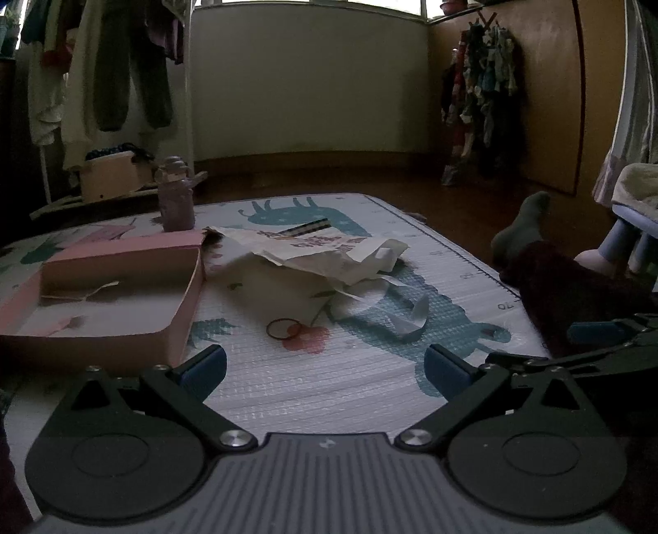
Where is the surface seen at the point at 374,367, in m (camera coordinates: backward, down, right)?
(-0.323, 0.102, 0.053)

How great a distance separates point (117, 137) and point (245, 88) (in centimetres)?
71.9

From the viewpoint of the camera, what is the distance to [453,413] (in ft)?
0.225

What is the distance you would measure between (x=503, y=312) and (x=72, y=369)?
1.963 ft

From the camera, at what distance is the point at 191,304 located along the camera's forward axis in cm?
38.8

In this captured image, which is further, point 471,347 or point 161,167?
point 161,167

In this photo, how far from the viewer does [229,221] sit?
78.4 cm

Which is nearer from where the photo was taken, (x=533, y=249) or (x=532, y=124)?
(x=533, y=249)

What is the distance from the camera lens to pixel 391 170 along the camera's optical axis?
1.643m

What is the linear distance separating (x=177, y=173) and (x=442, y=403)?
2.377ft

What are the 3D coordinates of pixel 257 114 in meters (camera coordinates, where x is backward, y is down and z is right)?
(-1.481, -0.866, -0.368)

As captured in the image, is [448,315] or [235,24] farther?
[235,24]

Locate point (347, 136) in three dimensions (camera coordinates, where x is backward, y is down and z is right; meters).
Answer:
(-1.649, -0.796, 0.128)

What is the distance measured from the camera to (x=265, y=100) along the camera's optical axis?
1457 mm

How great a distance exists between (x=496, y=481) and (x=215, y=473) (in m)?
0.054

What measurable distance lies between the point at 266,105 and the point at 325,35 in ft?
1.801

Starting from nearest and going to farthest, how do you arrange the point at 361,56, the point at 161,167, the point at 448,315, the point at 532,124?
the point at 448,315
the point at 161,167
the point at 532,124
the point at 361,56

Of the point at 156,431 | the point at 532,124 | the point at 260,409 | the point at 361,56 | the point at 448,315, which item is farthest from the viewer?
the point at 361,56

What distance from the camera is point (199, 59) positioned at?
124.3cm

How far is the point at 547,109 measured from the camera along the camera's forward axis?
2.781 feet

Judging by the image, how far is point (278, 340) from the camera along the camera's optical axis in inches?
14.38

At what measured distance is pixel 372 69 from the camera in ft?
4.895

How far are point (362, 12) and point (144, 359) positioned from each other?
198.3 centimetres
